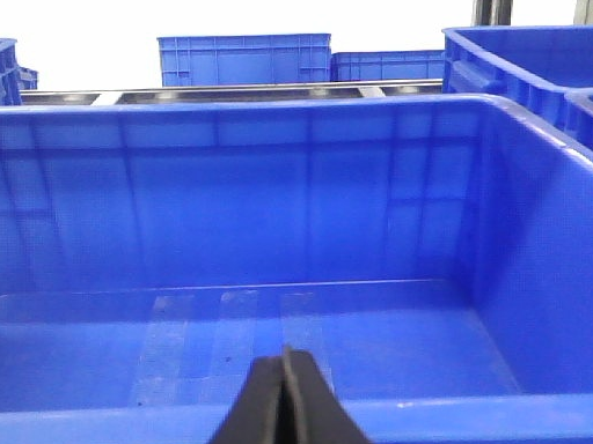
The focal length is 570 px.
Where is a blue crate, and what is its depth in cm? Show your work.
Location: (256, 58)
Edge pixels: (162, 62), (330, 57)
Apparent size = sqrt((330 - 162)^2 + (62 - 57)^2) = 168 px
Physical size: about 32.0 cm
Distance from the camera = focal length * physical size / apparent size = 570 * 32.0 / 168 = 108.6 cm
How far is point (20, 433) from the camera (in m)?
0.143
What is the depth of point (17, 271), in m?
0.456
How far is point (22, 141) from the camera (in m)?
0.406
